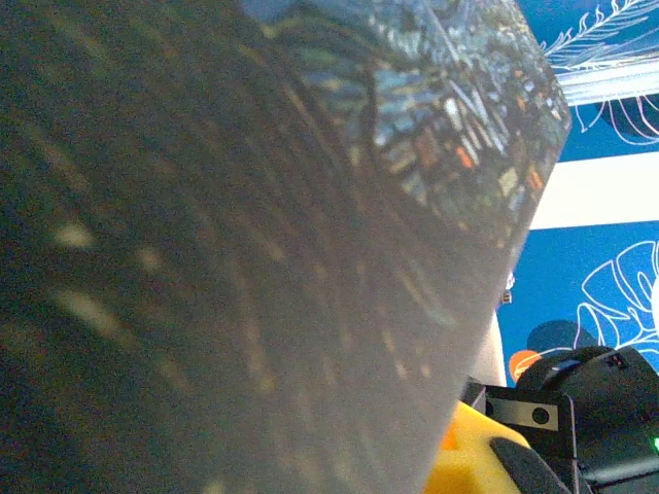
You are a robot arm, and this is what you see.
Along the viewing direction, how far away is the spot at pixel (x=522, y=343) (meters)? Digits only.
0.649

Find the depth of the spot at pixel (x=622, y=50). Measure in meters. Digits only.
0.605

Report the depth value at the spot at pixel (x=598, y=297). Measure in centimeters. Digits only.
63.4

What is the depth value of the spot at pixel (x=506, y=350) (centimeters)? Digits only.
65.2

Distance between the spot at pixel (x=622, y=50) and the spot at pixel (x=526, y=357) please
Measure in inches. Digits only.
19.4

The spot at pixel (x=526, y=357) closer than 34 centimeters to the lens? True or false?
false

